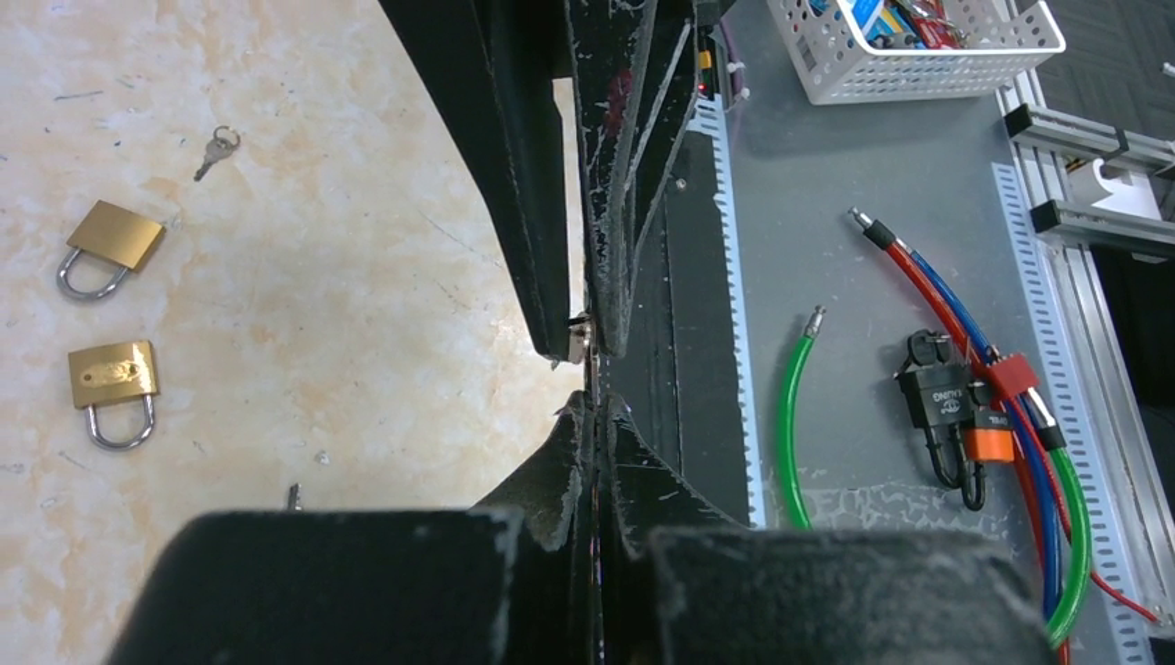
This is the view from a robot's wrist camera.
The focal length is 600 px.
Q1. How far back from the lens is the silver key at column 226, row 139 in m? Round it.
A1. 0.39 m

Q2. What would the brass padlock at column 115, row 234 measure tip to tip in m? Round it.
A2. 0.06 m

